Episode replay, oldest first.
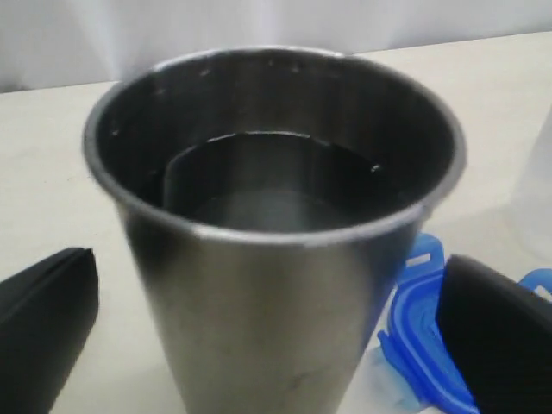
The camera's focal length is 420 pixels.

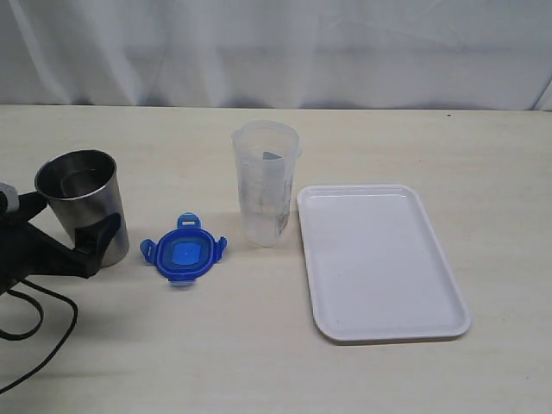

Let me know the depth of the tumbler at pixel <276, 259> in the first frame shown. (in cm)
7.6 centimeters.

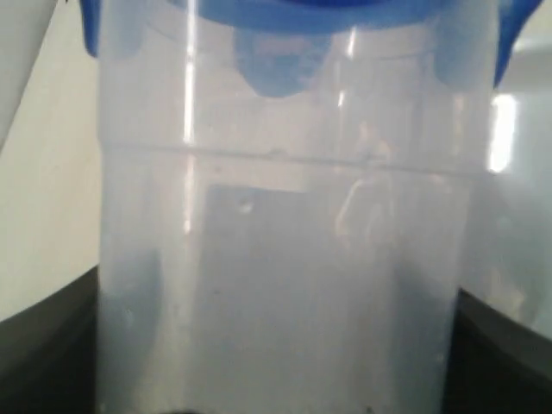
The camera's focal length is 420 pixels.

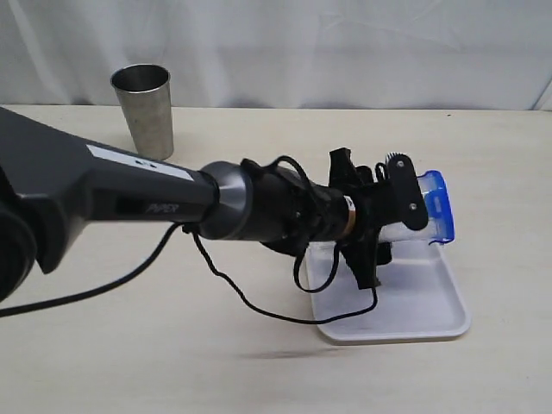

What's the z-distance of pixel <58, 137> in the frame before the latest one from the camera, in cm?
34.2 centimeters.

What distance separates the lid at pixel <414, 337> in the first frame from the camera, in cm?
21.4 centimeters.

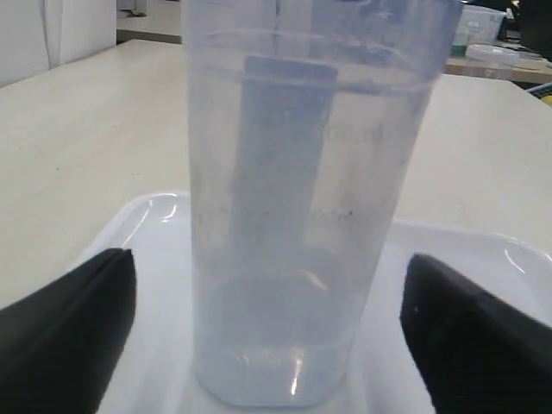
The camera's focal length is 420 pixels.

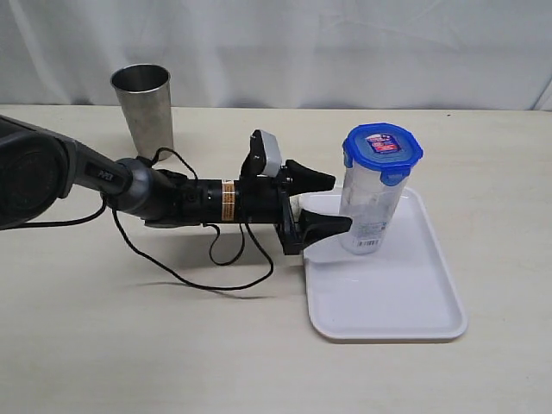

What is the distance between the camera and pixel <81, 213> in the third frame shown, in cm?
29.5 centimeters.

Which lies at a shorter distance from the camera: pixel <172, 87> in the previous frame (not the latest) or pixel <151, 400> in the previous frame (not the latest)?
Pixel <151, 400> in the previous frame (not the latest).

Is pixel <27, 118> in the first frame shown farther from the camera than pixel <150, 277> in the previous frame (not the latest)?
Yes.

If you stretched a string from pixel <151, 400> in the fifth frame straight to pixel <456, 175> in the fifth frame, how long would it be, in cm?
29.1 centimeters.

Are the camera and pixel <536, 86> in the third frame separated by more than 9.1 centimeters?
Yes.

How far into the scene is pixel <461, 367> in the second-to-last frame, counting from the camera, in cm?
8.9 centimeters.

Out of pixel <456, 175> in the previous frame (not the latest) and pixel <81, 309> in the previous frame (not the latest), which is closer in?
Pixel <81, 309> in the previous frame (not the latest).

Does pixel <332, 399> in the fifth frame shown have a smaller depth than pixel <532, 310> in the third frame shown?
No.

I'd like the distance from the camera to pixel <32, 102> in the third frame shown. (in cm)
38.5 centimeters.

